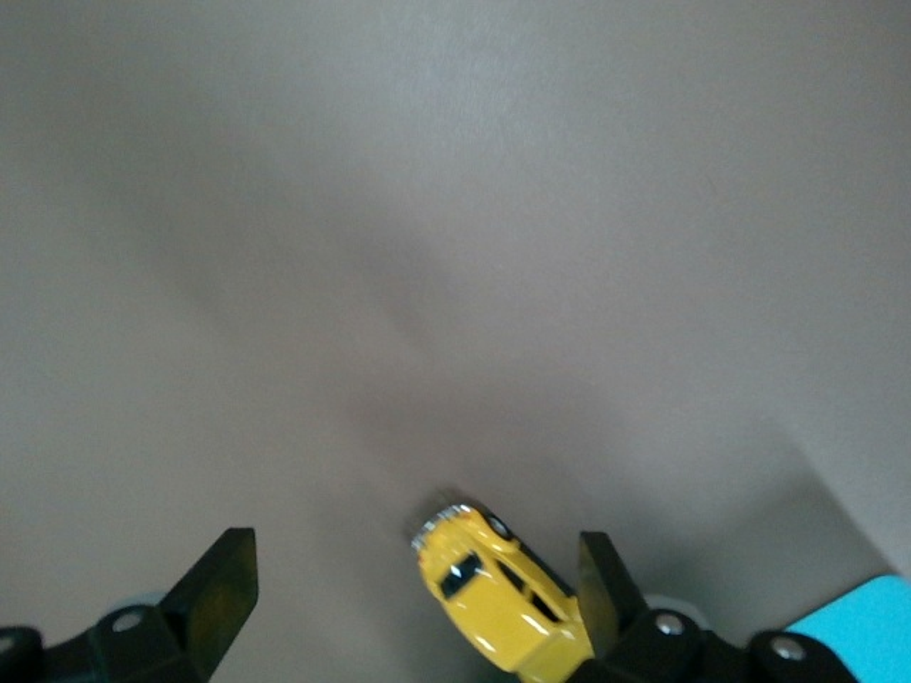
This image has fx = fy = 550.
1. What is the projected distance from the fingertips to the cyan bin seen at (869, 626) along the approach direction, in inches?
It's 3.5 in.
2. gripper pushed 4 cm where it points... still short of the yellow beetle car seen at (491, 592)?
yep
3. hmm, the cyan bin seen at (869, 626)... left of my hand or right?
Looks like right.
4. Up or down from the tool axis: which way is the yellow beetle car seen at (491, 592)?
Move down.
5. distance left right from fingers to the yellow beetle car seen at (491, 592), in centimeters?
Just about 2.7 cm to the right.
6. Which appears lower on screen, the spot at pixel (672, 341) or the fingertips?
In the image, the fingertips appear lower than the spot at pixel (672, 341).
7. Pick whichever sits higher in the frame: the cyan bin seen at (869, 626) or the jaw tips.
The jaw tips are higher in the frame.
